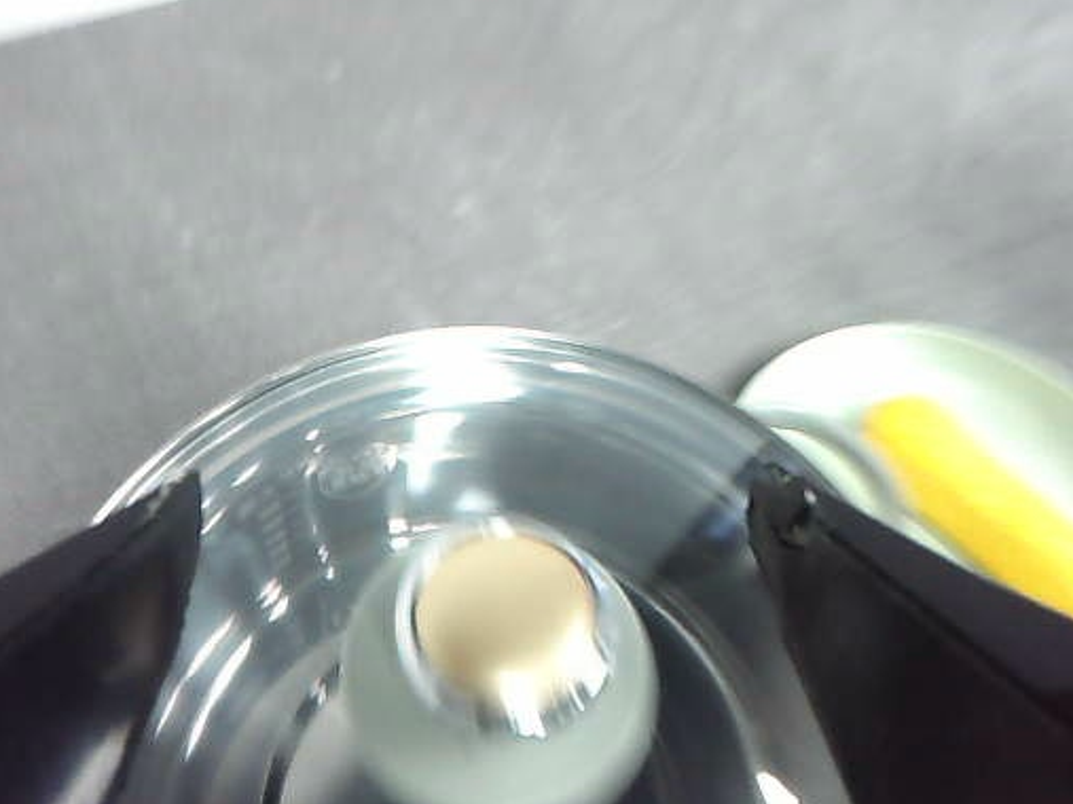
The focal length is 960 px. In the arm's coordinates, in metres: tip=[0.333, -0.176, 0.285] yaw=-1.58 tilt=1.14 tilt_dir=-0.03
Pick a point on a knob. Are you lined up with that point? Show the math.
Knob: pixel (502, 654)
Spot straight below the gripper: (463, 764)
Gap right in the image ≈ 0.007 m
Gap up in the image ≈ 0.014 m
Image right, in the arm's axes = (cos(yaw), sin(yaw)) = (cos(-1.58), sin(-1.58)) = (-0.009, -1.000)
Image up, in the arm's axes = (-sin(yaw), cos(yaw)) = (1.000, -0.009)
Move = gap right * image right + gap up * image up = 0.007 * (-0.009, -1.000) + 0.014 * (1.000, -0.009) = (0.014, -0.007) m
Goal = tip + move = (0.333, -0.176) + (0.014, -0.007) = (0.347, -0.183) m
Distance to move = sqrt(0.014^2 + (-0.007)^2) = 0.016 m
Lined up (within 0.02 m)? 0.016 < 0.02, so yes
